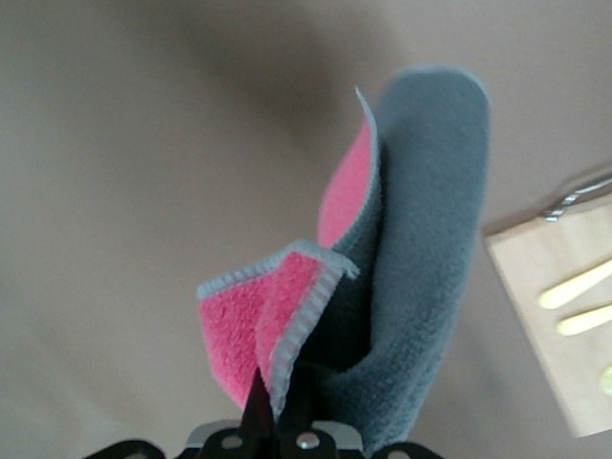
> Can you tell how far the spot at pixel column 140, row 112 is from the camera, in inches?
The spot at pixel column 140, row 112 sits about 19.8 inches away.
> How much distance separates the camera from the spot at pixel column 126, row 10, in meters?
0.451 meters.
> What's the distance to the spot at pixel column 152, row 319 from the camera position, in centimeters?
Approximately 64.8 centimeters.
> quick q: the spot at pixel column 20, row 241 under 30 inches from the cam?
Yep
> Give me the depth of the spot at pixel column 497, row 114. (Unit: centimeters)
Depth: 47.9 centimeters.
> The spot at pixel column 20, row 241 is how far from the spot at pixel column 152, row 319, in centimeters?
approx 16.6 centimeters
